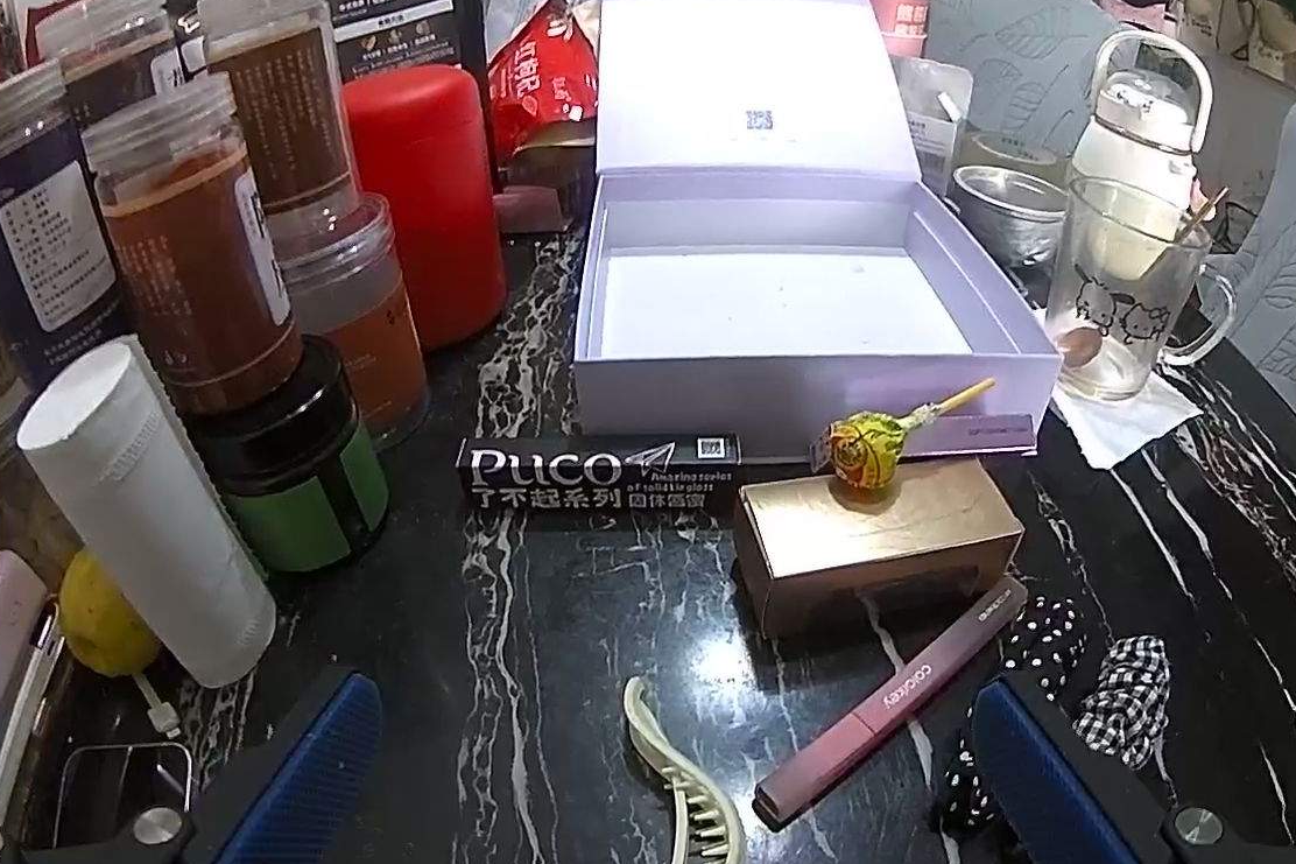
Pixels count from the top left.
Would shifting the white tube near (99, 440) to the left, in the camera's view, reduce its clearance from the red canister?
no
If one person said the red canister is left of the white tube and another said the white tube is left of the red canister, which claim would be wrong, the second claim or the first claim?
the first claim
